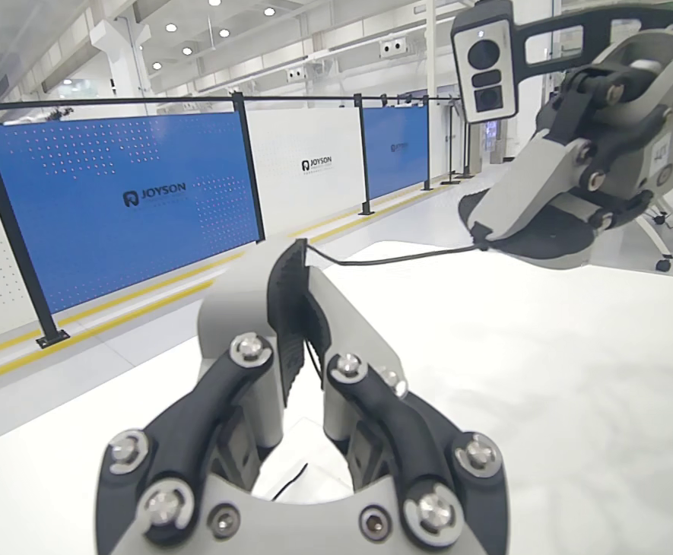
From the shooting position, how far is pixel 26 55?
4425 millimetres

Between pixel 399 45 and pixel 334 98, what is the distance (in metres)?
2.72

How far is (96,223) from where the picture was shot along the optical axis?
5.893 ft

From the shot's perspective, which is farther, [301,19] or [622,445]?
[301,19]

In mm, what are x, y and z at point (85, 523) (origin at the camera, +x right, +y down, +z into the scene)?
(-178, 176, 236)

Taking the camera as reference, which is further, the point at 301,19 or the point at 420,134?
the point at 301,19

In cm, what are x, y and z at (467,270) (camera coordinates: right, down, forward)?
(21.4, -1.2, 62.4)

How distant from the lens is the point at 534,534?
228 millimetres

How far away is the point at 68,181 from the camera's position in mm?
1656

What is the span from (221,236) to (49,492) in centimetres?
231.3

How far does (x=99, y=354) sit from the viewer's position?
1.57m

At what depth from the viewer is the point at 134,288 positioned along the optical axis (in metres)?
2.08

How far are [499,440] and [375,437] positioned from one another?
0.27 meters

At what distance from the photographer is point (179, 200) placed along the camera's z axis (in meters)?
2.16

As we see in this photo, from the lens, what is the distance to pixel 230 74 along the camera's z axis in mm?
5198

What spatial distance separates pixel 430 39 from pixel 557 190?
5515 mm

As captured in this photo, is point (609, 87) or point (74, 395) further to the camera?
point (74, 395)
